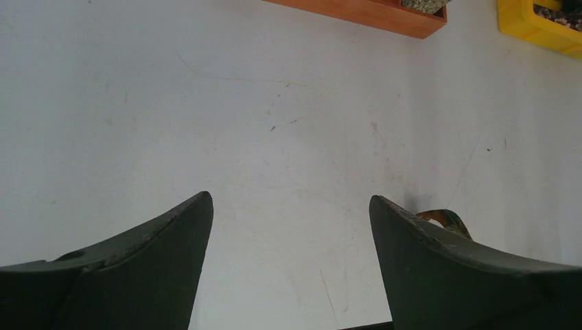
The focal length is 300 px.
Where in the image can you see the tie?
[447, 218]

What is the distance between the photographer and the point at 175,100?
0.327 m

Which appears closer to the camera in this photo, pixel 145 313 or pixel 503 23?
pixel 145 313

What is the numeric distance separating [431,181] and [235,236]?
11.96 inches

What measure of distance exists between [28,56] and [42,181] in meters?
0.122

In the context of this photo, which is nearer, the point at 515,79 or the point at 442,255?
the point at 442,255

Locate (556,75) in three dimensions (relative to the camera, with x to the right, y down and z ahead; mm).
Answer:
(544, -185, 604)

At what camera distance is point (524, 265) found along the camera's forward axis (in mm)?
61

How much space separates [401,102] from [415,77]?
0.054m

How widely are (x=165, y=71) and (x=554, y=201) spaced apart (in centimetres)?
69.9

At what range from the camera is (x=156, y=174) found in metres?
0.312

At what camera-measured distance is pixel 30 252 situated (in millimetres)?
266

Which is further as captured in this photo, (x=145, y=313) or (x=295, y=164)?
(x=295, y=164)

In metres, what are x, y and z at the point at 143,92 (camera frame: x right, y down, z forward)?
(-0.161, -0.079, 0.316)

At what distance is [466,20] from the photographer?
523mm

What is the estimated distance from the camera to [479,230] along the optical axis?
47.4 cm

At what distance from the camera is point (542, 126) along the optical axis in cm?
56.7

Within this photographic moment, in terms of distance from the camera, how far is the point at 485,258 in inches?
2.75
